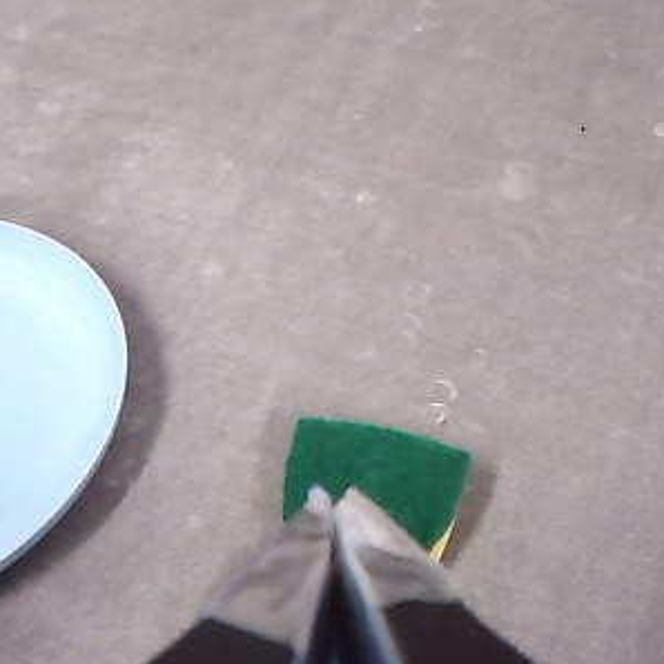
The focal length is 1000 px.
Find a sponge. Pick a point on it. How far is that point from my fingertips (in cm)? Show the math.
Where the fingertips would meet: pixel (335, 524), depth ≈ 13.4 cm
Sponge: pixel (411, 473), depth ≈ 36.4 cm
Forward = object depth − fingertip depth = 36.4 − 13.4 = 23.0 cm
Right of the fingertips ≈ 2.7 cm
Down from the fingertips ≈ 2.6 cm
Total distance = √(forward² + right² + down²) = √(23.0² + 2.7² + 2.6²) = 23.3 cm
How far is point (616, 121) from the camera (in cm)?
52.5
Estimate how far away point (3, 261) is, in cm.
46.4
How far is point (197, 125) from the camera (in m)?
0.538
